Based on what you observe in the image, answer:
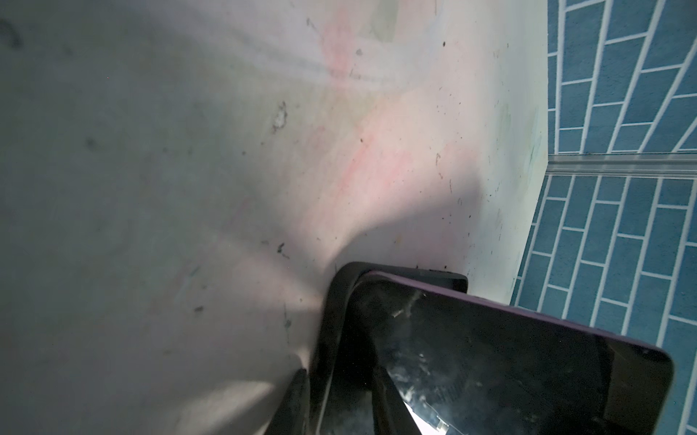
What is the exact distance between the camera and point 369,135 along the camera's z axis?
99 millimetres

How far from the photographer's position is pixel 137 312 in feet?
0.178

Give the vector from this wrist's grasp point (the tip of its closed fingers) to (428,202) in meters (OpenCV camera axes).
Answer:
(0.055, -0.071, 0.054)

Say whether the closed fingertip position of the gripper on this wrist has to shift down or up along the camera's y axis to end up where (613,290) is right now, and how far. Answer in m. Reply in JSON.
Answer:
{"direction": "down", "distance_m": 0.044}

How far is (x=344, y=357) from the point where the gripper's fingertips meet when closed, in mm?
8

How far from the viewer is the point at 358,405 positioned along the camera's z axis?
0.105 metres

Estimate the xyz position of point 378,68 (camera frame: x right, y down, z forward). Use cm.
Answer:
(1.5, -6.2, 9.6)

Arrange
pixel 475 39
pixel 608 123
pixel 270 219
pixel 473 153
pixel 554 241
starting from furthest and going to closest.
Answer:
pixel 554 241, pixel 608 123, pixel 473 153, pixel 475 39, pixel 270 219

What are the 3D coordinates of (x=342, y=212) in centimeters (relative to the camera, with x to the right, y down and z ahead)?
(0.1, -0.9, 9.5)

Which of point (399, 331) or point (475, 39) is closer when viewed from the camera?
point (399, 331)

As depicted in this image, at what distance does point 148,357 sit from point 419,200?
5.14 inches

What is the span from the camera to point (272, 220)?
74mm

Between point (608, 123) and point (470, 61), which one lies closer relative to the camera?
point (470, 61)

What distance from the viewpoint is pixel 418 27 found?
0.109 meters

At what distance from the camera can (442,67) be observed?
0.131m

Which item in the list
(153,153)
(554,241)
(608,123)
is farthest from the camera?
(554,241)

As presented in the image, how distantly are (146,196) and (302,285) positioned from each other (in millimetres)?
51

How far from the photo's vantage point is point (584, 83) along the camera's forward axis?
14.93 inches

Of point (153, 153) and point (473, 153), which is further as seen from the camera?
point (473, 153)

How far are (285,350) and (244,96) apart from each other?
7.5 cm

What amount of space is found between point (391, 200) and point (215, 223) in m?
0.080

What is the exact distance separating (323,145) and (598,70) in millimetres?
506

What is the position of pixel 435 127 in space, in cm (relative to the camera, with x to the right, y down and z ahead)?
(5.4, -5.8, 13.7)

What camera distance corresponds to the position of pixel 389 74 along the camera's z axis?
3.98 inches

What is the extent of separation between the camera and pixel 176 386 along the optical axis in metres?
0.063

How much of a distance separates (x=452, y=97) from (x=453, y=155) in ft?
0.109

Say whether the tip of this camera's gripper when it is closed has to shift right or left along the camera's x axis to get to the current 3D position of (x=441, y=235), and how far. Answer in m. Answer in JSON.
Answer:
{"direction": "right", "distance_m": 0.073}
